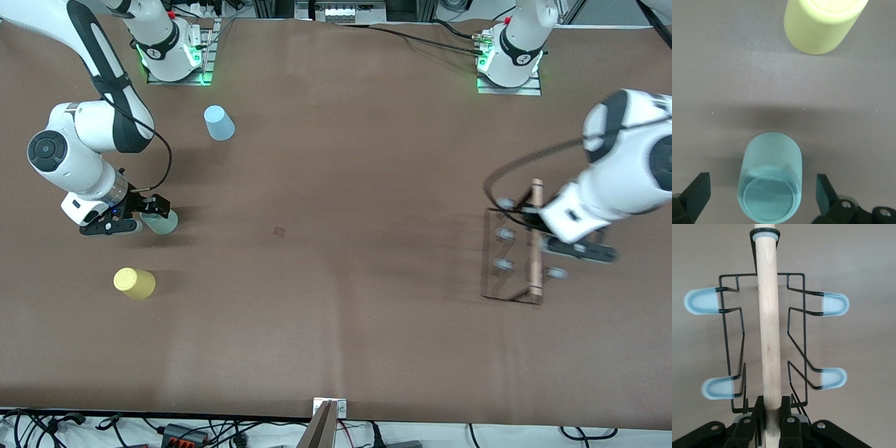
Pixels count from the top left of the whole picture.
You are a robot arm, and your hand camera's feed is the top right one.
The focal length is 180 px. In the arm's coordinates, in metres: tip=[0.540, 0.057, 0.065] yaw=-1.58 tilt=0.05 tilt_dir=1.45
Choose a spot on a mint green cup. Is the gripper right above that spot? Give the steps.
Mint green cup: pixel (770, 179)
Spot straight below the gripper: (764, 178)
Error right in the picture ≈ 0.006 m
Error up in the picture ≈ 0.006 m
Picture right, in the arm's axes = (cos(yaw), sin(yaw)) = (cos(-1.58), sin(-1.58)) = (-0.009, -1.000)
Picture up, in the arm's axes = (-sin(yaw), cos(yaw)) = (1.000, -0.009)
Move = error right × picture right + error up × picture up = 0.006 × (-0.009, -1.000) + 0.006 × (1.000, -0.009) = (0.006, -0.006) m
New position = tip + move = (0.540, 0.057) + (0.006, -0.006) = (0.546, 0.051) m
Length of the move = √(0.006² + (-0.006)²) = 0.008 m
Lined up (within 0.02 m)? 0.008 < 0.02, so yes
